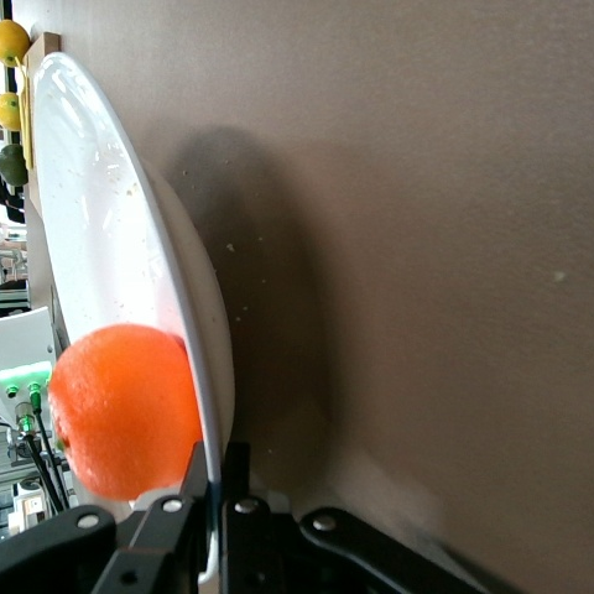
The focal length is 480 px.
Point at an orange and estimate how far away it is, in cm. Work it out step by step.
Location: (123, 410)
Opposite edges: (108, 327), (141, 493)
Size in pixels = sqrt((141 - 108)^2 + (493 - 327)^2) = 169 px
Physical size: about 6.4 cm
Depth = focal length * physical size / size in pixels = 480 * 6.4 / 169 = 18.2 cm
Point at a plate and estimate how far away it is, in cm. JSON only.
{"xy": [118, 248], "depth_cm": 27.2}
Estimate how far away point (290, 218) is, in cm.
15.5
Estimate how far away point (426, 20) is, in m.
0.103
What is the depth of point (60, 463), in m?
0.681
